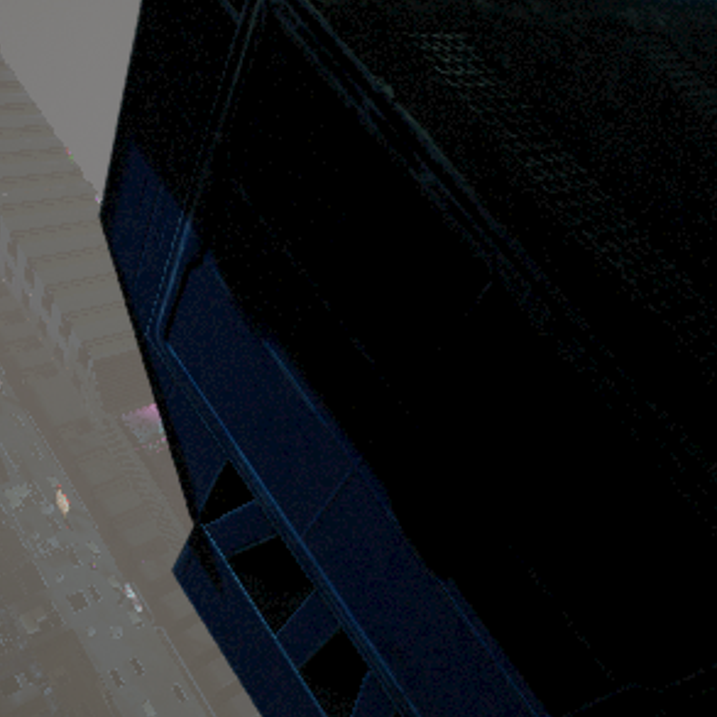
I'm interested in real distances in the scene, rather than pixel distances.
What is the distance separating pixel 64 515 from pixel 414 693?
60561 millimetres

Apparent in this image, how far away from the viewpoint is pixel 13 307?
6928cm

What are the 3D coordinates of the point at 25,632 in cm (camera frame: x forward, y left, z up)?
(5143, 2171, -1817)

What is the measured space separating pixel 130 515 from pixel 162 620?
9.09m

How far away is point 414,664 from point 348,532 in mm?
364

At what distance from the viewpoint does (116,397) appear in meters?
63.0

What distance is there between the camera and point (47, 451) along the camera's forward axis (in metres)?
60.3

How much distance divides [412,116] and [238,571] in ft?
5.25

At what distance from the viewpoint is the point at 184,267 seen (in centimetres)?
216

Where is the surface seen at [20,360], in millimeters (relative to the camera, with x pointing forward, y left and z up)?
(66189, 27432, -501)

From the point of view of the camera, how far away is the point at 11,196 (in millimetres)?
68877

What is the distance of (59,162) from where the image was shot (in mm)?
73744

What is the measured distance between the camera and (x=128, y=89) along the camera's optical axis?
2.15 meters

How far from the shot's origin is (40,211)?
2732 inches

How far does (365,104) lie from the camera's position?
1.52m

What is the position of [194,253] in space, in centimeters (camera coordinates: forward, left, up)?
(211, 42, 27)

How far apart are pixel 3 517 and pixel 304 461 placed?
6036 centimetres
